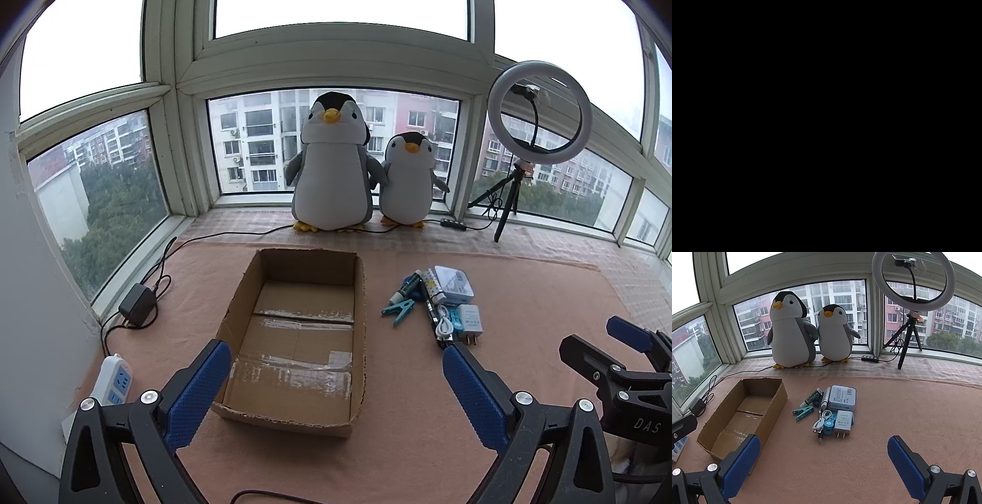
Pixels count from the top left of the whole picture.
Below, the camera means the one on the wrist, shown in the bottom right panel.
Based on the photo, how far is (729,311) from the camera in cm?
59.8

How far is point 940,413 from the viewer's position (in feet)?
1.06

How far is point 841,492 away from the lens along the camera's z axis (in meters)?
0.21

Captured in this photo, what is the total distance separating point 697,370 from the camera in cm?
53.1

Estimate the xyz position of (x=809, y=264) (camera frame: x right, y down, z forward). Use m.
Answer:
(-0.056, -0.403, 0.420)

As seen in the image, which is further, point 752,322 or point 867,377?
point 752,322

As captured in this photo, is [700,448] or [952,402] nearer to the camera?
[700,448]

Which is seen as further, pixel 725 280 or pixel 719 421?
pixel 725 280

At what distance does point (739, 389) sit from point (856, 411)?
37.2 cm

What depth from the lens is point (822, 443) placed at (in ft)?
1.00

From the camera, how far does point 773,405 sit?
0.35 meters

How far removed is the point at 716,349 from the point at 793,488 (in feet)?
2.54

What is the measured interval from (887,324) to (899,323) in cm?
5.1

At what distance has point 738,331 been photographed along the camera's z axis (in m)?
0.68

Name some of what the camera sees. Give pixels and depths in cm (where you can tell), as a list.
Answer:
- ring light [913,271]
- pink cloth [908,413]: 34.4 cm
- box [781,398]: 40.0 cm
- green-labelled tube [810,399]: 39.2 cm

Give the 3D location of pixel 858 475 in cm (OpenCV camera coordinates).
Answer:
(6.1, 18.2, 23.7)

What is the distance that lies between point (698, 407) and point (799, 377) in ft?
1.40

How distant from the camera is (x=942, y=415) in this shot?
0.32m
